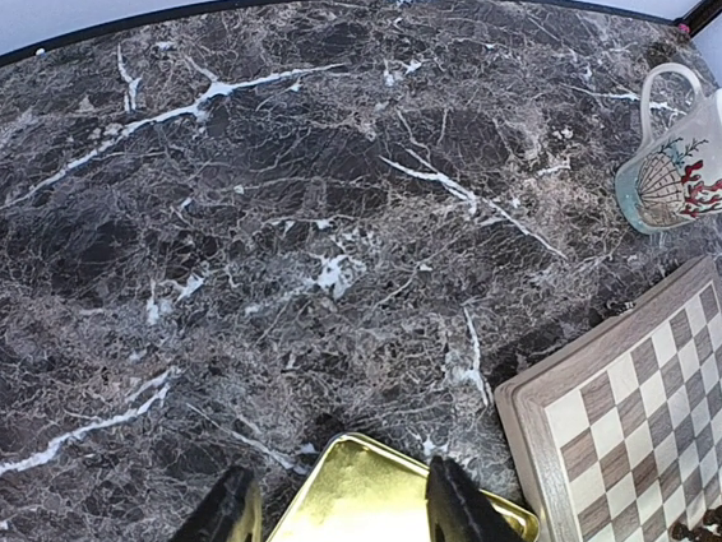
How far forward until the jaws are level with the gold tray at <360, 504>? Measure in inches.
Roughly 3.8 inches
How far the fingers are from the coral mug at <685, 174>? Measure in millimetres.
Roughly 345 millimetres
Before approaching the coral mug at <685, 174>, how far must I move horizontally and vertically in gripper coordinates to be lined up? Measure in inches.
Right: 10.8 inches and up: 1.4 inches
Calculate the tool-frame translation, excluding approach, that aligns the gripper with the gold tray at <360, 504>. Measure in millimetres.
Right: 14 millimetres and down: 157 millimetres
